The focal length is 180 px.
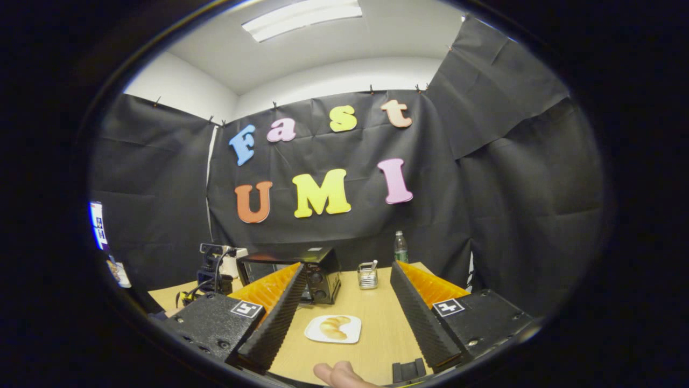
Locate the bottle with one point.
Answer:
(400, 248)

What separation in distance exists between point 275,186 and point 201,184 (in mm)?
717

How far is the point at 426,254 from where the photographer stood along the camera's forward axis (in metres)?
0.899

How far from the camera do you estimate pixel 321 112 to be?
3.785ft

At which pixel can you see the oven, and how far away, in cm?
(317, 270), 48.4 cm

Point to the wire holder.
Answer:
(368,277)

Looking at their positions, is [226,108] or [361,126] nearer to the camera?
[361,126]

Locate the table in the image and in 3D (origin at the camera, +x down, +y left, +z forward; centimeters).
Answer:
[376,323], at (39.4, -8.5, 35.3)

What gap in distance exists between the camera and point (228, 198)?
1118mm

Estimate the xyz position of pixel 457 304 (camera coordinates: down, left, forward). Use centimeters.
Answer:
(6.8, -6.3, 6.3)

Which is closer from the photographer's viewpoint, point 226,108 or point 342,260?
point 342,260

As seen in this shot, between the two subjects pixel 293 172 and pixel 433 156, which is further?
pixel 293 172

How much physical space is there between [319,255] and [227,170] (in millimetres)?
1168

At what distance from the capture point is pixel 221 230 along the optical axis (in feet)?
3.520

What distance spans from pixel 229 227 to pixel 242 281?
0.765 m

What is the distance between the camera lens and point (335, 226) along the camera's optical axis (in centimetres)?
100.5

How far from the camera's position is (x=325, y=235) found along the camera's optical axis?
100.2 centimetres

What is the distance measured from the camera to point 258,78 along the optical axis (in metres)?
1.750

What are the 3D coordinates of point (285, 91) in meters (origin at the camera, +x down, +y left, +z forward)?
(-1.579, 0.787, 1.741)

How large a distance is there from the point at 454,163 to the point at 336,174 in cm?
76.8

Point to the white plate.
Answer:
(352, 335)

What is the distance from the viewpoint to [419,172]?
3.238 ft
